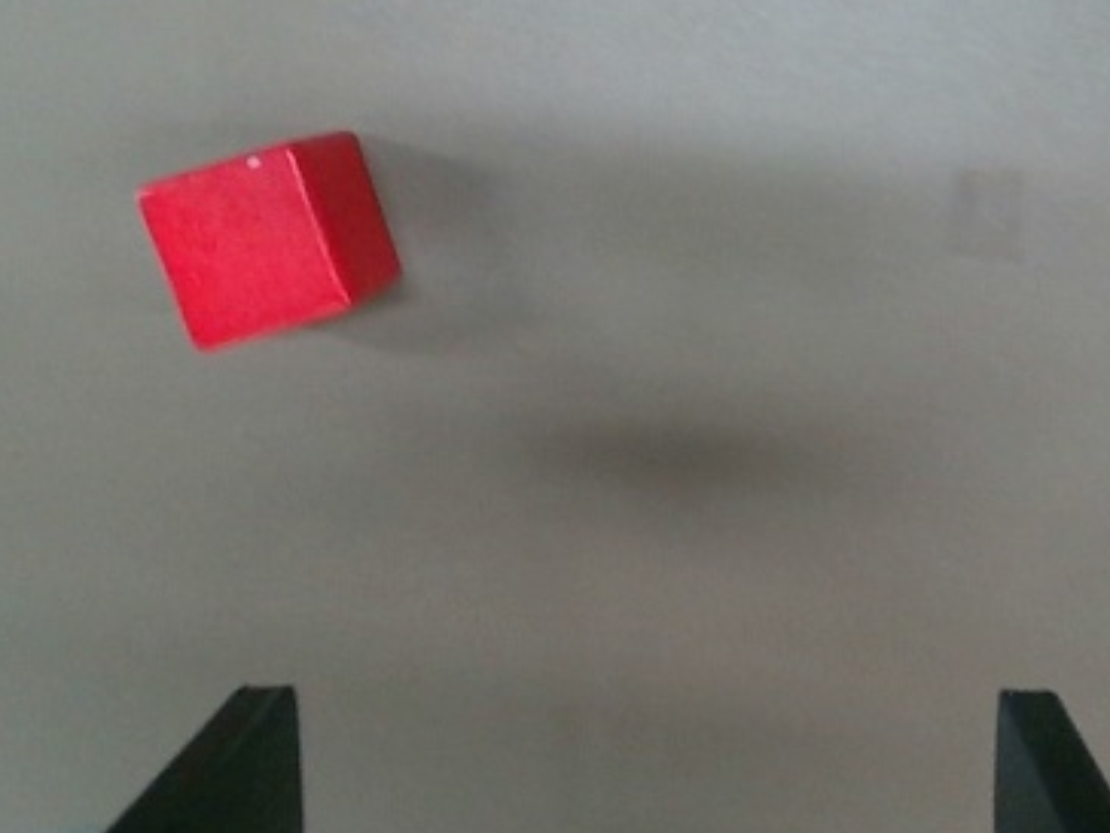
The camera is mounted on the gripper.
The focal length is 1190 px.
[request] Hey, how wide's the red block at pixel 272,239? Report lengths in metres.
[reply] Something like 0.064 metres.
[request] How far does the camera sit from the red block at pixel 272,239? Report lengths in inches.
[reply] Around 13.1 inches.
